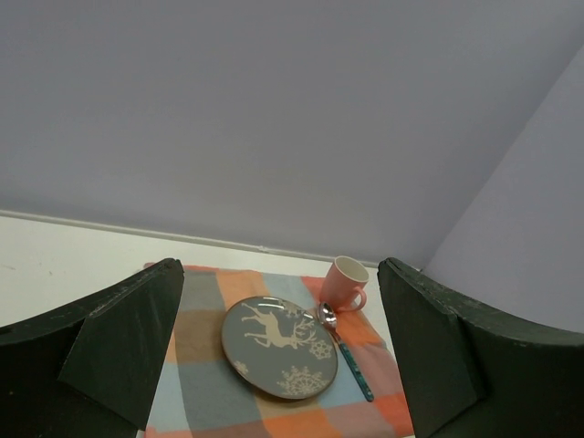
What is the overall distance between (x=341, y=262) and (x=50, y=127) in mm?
594

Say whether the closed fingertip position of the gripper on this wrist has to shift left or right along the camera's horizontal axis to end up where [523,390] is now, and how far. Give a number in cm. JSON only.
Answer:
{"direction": "right", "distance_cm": 4.4}

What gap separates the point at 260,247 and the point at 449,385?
79.9 centimetres

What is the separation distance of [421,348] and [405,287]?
0.020 meters

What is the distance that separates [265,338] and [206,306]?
0.119 metres

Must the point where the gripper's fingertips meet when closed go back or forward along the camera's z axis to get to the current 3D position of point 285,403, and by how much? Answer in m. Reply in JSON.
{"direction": "forward", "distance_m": 0.380}

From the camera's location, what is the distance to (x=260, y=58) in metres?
0.635

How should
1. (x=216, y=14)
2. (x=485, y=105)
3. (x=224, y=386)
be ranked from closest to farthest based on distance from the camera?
(x=224, y=386) → (x=216, y=14) → (x=485, y=105)

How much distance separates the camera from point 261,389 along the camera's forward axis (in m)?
0.518

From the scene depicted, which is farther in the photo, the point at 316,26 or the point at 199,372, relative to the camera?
the point at 316,26

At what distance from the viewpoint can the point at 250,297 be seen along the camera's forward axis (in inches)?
26.72

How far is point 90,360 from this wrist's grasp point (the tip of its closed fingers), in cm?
8.0

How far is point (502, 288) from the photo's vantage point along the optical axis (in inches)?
35.35

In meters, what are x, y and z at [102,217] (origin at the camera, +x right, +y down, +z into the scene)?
(-0.390, -0.014, 0.720)

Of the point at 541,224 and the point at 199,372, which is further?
the point at 541,224

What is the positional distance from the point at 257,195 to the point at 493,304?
26.09 inches

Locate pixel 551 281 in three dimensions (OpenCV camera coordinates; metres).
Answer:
(0.584, 0.130, 0.802)

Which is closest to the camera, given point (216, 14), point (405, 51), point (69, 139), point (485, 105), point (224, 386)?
point (224, 386)

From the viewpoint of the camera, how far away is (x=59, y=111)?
23.20 inches

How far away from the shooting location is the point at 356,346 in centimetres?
69.1

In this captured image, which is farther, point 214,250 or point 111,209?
point 214,250

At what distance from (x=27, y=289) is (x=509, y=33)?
1013mm

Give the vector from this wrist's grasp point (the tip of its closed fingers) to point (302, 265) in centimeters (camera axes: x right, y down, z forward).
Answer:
(2.5, 8.5, 72.1)

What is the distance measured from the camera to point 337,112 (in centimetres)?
74.0

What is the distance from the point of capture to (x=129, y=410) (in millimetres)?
102

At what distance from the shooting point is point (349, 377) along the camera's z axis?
0.624 m

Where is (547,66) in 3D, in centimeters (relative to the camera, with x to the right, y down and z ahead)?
(59.3, -37.0, 82.7)
